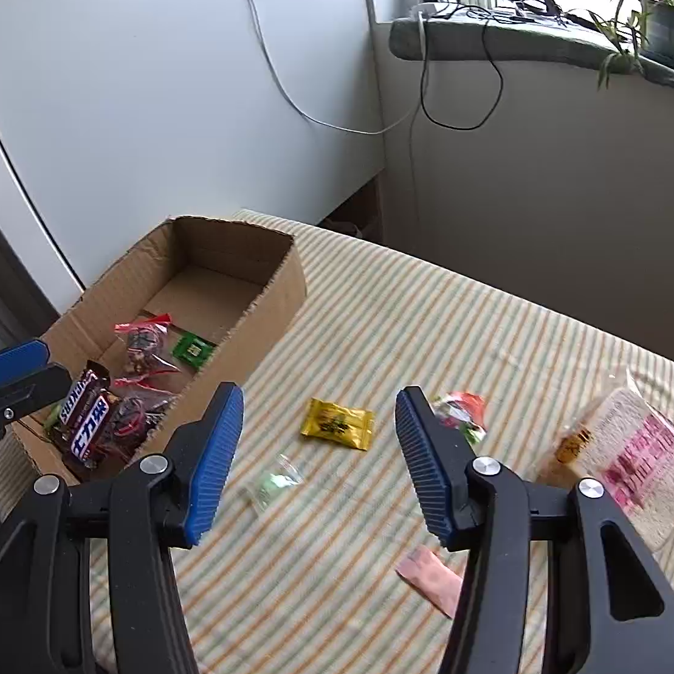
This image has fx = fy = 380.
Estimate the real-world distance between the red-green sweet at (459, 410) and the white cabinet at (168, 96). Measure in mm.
407
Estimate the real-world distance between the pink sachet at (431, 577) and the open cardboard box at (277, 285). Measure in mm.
220
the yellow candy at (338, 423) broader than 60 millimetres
no
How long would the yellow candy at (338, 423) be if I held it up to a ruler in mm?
47
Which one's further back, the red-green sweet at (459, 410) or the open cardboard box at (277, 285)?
open cardboard box
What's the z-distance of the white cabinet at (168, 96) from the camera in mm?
346
